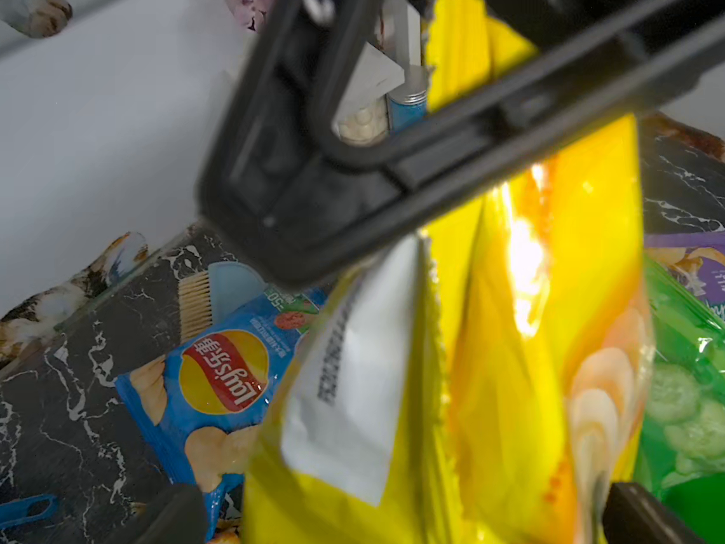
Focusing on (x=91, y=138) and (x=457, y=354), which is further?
(x=91, y=138)

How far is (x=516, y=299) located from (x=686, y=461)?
0.28 m

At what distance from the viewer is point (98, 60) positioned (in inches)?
17.67

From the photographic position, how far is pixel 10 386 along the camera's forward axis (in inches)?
20.60

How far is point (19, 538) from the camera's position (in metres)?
0.44

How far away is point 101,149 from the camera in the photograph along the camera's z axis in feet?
1.63

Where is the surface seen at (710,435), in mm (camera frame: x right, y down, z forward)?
(215, 94, 241)

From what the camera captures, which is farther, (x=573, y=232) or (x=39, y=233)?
(x=39, y=233)

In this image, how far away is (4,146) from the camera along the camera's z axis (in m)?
0.44

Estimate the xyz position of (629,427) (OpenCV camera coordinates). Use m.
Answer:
(0.060, 0.032, 0.090)

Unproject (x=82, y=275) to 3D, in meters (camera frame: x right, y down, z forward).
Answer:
(-0.340, 0.003, 0.567)

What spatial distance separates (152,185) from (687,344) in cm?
57.8

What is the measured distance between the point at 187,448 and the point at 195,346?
84 mm

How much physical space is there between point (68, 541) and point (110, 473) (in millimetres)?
58

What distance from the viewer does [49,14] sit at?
15.96 inches

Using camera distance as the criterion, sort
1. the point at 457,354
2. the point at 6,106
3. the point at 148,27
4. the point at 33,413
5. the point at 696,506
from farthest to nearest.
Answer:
the point at 33,413
the point at 148,27
the point at 6,106
the point at 696,506
the point at 457,354

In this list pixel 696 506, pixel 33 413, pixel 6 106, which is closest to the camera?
pixel 696 506

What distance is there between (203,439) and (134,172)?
321mm

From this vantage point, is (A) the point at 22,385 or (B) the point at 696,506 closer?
(B) the point at 696,506

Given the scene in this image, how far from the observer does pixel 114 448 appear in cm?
47.0

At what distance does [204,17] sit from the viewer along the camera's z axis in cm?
49.3

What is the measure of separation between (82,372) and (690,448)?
22.98 inches

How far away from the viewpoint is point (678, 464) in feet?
0.83
